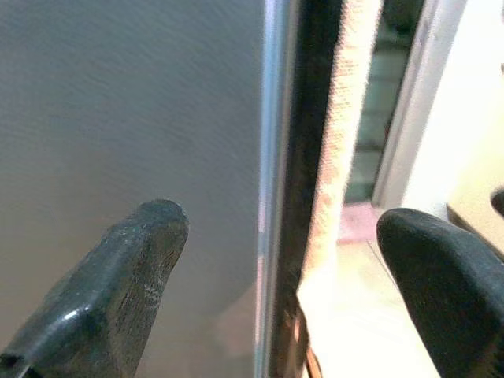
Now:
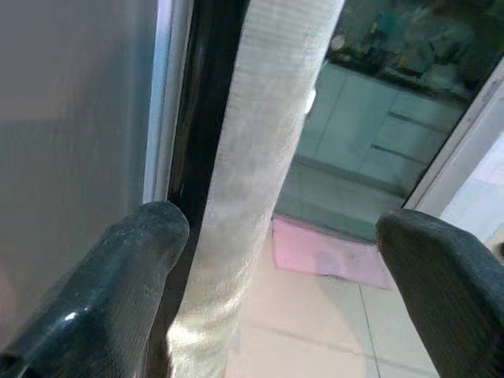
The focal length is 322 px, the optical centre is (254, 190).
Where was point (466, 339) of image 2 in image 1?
on the gripper
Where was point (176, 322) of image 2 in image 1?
[314, 277]
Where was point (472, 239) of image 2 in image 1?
on the gripper
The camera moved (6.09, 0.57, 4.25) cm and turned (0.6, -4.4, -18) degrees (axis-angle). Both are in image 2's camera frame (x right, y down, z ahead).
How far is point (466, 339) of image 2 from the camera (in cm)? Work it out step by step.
Same point in image 1: it moves with the camera, so can't triangulate
Estimated depth ≈ 6.2 cm
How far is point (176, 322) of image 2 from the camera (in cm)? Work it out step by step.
Same point in image 1: (314, 277)
Lens distortion: small
With the camera's turn undone = (314, 277) rotated by (-0.6, 4.4, 18) degrees = (309, 300)
Shift in x = 309 − 176 = 133 px
Pixels from centre = 309 − 254 = 55 px
Depth = (focal length × move right − pixels from centre × move ahead) / shift = (322 × 6.09 − 55 × 4.25) / 133 = (1960.98 − 233.75) / 133 = 1727.23 / 133 = 13.0 cm
